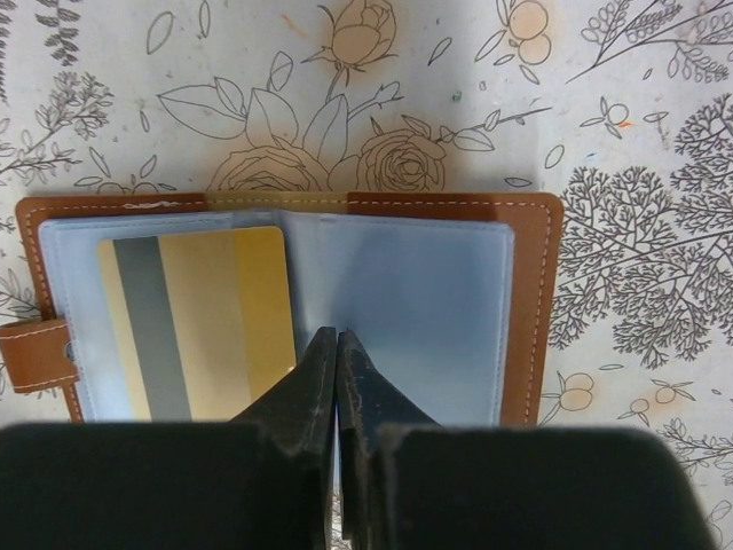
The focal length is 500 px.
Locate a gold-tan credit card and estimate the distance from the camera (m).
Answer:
(199, 321), 0.146 m

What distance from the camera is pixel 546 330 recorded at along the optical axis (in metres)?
0.160

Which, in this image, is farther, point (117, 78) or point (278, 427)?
point (117, 78)

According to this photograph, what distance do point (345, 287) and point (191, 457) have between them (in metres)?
0.113

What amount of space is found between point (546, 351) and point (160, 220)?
129 millimetres

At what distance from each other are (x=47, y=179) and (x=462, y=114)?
0.125m

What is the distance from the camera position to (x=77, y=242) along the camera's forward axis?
0.140m

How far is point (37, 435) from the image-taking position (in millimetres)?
32

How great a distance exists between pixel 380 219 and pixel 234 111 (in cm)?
5.2

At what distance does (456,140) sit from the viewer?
0.144 meters

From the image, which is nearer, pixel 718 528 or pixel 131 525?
pixel 131 525

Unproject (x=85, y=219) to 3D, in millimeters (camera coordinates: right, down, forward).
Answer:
(-82, -16, 140)

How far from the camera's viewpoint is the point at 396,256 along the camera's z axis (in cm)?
13.8

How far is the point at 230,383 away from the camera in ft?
0.499

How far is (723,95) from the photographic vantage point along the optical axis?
142 mm

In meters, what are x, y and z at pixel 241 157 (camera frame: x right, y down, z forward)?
(-0.037, -0.034, 0.144)

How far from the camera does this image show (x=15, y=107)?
138 millimetres

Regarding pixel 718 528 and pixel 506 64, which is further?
pixel 718 528
